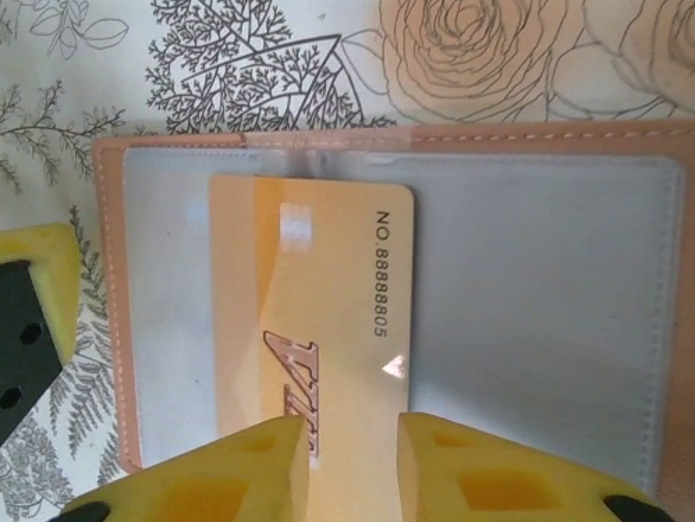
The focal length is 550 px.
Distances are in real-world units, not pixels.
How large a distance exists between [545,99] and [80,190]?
0.473ft

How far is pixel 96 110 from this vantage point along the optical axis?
0.162m

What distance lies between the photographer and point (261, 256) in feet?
0.441

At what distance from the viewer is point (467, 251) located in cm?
10.7

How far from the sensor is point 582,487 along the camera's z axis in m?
0.066

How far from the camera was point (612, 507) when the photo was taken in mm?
62

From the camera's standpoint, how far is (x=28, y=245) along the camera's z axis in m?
0.144

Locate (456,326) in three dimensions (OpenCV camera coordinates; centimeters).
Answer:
(2.2, 1.3, 11.1)

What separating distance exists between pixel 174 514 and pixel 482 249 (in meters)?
0.069

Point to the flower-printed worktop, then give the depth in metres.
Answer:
[482,11], 0.098 metres

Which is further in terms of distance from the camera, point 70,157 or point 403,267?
point 70,157

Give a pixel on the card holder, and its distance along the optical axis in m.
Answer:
[552, 305], 0.100 m

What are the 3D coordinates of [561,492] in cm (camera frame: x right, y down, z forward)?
(2.6, 2.7, 6.6)

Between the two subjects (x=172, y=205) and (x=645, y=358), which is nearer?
(x=645, y=358)

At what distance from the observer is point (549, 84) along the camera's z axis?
0.094 metres

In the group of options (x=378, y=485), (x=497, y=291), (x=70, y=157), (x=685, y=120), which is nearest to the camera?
(x=685, y=120)

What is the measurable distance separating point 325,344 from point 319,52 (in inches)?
2.60

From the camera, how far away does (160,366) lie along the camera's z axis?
16.4 centimetres
